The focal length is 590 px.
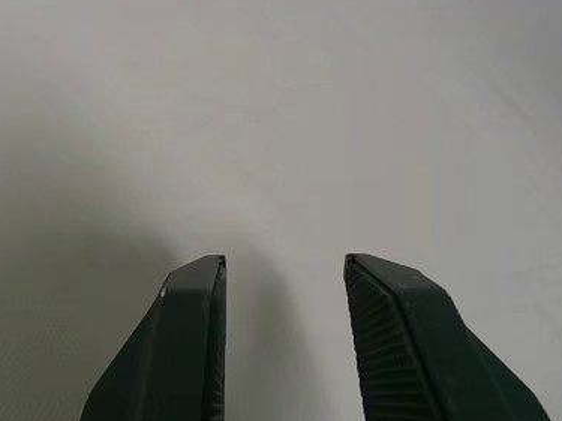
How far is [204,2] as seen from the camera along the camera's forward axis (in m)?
0.176

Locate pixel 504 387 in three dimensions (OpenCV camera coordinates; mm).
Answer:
(24, 19, 66)

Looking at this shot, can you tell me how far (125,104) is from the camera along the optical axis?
0.461ft

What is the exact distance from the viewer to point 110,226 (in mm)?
119

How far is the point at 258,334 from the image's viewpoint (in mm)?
113

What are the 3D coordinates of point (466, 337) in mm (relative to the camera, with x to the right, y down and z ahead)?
(22, 15, 71)

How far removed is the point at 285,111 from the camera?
161 mm

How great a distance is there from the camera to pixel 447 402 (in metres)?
0.063

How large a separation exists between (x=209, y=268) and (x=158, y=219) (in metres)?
0.035

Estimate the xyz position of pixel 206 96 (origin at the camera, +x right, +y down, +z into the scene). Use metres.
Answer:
(-0.020, -0.029, 0.153)

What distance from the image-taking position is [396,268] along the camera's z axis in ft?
0.301

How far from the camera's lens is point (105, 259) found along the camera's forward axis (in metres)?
0.114

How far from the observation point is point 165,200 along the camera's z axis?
0.421 feet

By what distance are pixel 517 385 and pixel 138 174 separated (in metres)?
0.090

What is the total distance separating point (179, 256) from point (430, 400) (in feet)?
0.224
